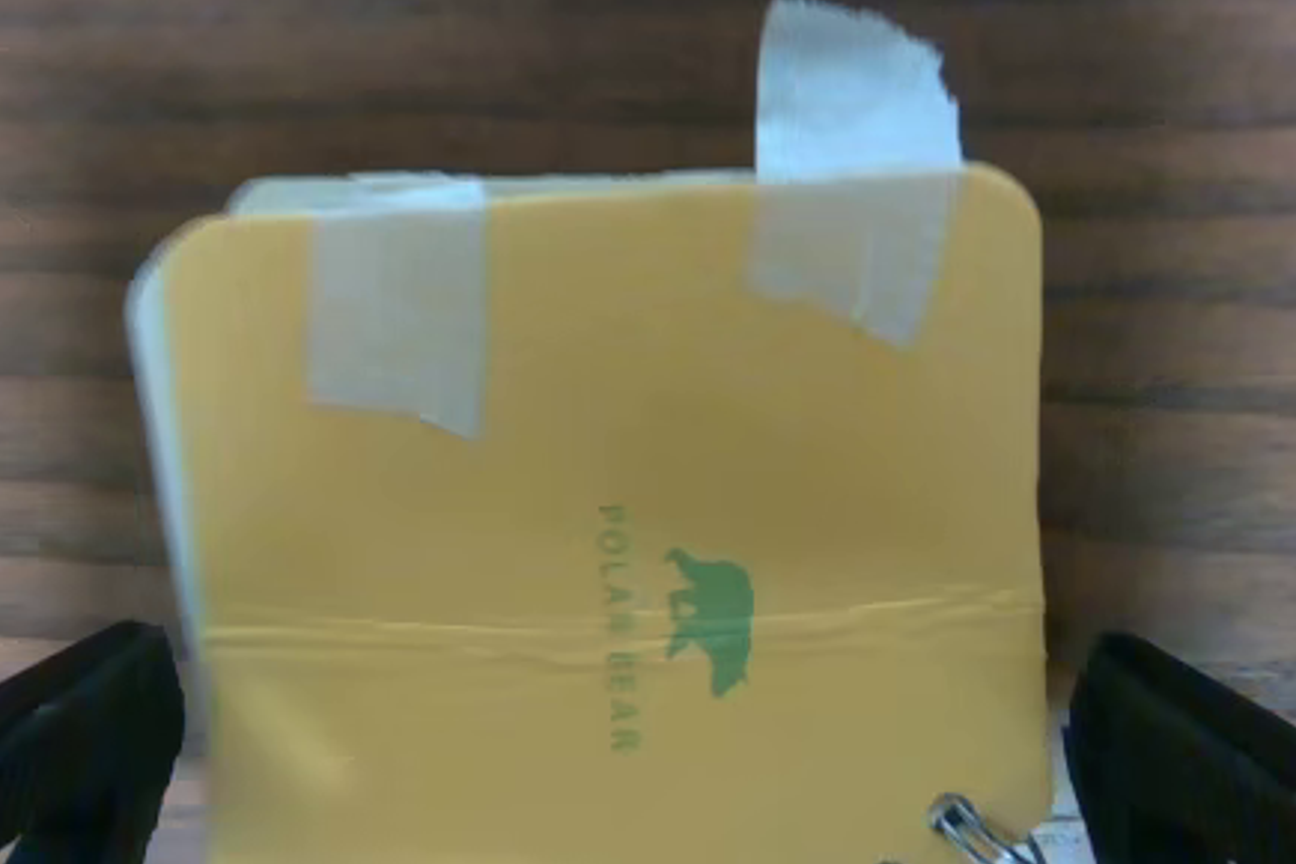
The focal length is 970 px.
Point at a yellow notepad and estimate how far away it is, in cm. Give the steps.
Position in the image: (612, 403)
Edge pixels: (149, 449), (1037, 434)
Span in pixels = sqrt((1037 - 149)^2 + (449 - 434)^2) = 888 px
Actual span ≈ 8.1 cm
Depth = focal length * actual span / span in pixels = 970 * 8.1 / 888 = 8.8 cm
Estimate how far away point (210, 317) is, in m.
0.089
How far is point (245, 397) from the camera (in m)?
0.089
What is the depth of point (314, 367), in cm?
8.8
